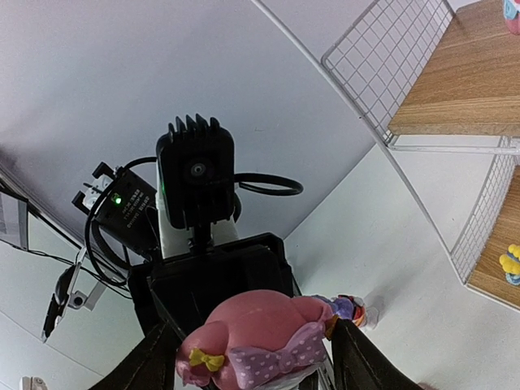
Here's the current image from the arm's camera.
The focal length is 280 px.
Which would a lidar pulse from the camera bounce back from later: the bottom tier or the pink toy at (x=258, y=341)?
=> the bottom tier
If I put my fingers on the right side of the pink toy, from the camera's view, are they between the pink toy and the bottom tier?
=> yes
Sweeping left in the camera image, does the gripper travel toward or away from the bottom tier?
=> away from
